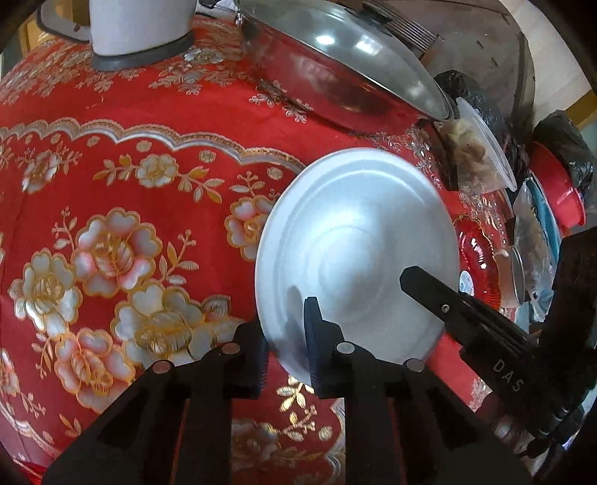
**For the log: distance between the spot at pixel (x=163, y=118) and the spot at pixel (x=369, y=102)? I need it in cm. No need to be exact.**
Estimated: 16 centimeters.

**What's the distance from my viewpoint to the spot at pixel (x=333, y=348)? I need it in cm. No need to be exact.**
Close to 8 centimeters.

**Which is nearest the camera out of the spot at pixel (x=299, y=366) and the spot at pixel (x=163, y=118)?**
The spot at pixel (x=299, y=366) is the nearer one.

